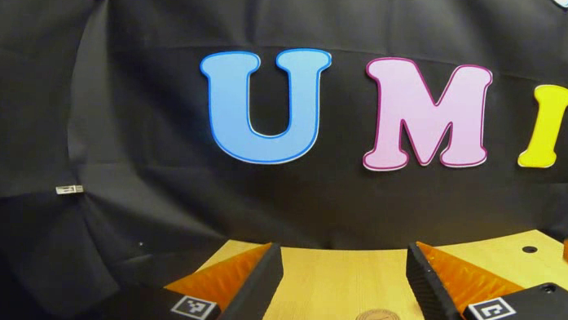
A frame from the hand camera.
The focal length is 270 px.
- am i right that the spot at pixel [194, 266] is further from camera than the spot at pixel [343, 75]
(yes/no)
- Yes
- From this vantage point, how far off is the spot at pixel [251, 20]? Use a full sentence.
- The image puts the spot at pixel [251, 20] at a depth of 563 mm.
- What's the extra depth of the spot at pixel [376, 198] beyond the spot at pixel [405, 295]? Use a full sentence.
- Behind the spot at pixel [405, 295], at a greater camera distance, sits the spot at pixel [376, 198], by 171 mm.
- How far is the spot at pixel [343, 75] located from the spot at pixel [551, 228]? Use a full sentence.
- Measured in 3D, the distance from the spot at pixel [343, 75] to the spot at pixel [551, 228] is 1001 mm.
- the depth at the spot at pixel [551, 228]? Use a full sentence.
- The spot at pixel [551, 228] has a depth from the camera of 552 mm.
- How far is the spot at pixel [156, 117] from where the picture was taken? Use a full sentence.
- The camera sees the spot at pixel [156, 117] at a depth of 674 mm.
